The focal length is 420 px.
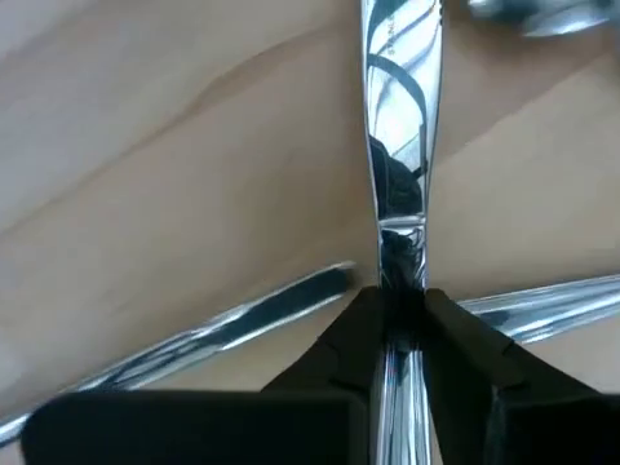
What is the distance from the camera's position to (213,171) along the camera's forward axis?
0.386 ft

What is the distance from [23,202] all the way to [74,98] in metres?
0.03

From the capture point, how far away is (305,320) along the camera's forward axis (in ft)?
0.40

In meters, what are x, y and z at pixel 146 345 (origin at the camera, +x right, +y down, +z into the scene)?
(-0.044, 0.031, 0.119)

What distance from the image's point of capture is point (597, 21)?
0.12m

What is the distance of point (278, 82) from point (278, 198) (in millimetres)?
32

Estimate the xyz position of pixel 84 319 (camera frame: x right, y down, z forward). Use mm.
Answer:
(-60, 24, 118)

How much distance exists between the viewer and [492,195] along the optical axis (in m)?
0.12

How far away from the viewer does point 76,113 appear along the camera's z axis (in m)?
0.12

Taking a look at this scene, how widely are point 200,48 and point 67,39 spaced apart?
0.03 meters

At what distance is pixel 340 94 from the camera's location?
119 mm

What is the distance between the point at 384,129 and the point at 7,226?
0.329 ft

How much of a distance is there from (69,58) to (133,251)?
0.171 ft

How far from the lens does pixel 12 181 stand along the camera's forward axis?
4.52 inches

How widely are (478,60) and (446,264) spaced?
0.203ft

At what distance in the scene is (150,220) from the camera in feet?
0.39

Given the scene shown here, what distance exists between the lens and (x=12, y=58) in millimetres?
113

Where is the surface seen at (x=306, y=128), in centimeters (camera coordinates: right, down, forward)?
(-0.1, -2.9, 11.9)
